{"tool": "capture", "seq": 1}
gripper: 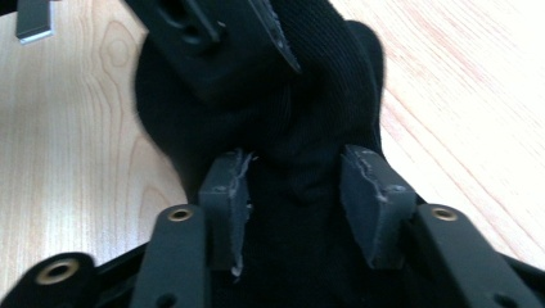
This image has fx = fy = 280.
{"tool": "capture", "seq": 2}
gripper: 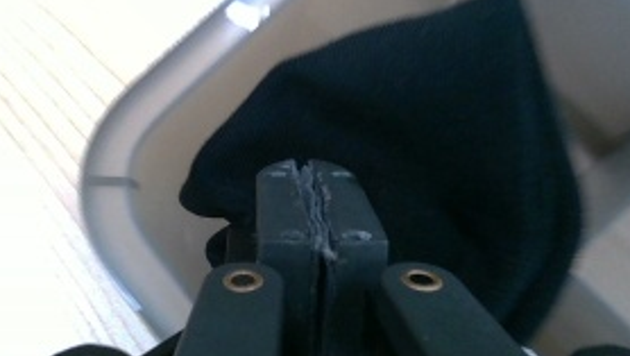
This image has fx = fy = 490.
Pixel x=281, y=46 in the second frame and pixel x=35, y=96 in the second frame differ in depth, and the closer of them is pixel x=281, y=46 in the second frame.
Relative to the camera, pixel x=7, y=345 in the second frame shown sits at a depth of 16 cm.
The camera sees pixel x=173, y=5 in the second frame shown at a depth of 18 cm.
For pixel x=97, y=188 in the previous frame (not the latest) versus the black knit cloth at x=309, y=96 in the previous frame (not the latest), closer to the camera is the black knit cloth at x=309, y=96 in the previous frame (not the latest).
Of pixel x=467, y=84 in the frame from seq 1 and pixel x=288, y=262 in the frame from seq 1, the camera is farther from pixel x=467, y=84 in the frame from seq 1.
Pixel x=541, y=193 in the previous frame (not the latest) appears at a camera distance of 11 cm.
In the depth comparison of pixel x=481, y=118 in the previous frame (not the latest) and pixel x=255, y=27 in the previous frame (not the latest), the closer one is pixel x=255, y=27 in the previous frame (not the latest).
